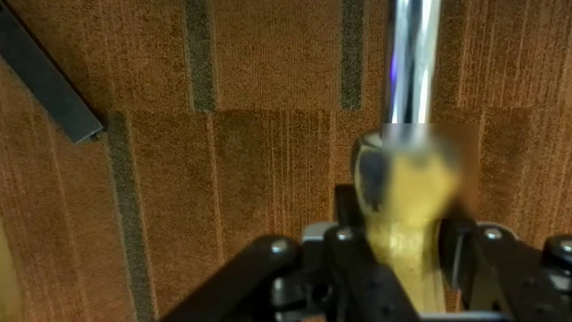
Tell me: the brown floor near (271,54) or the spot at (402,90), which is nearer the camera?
the spot at (402,90)
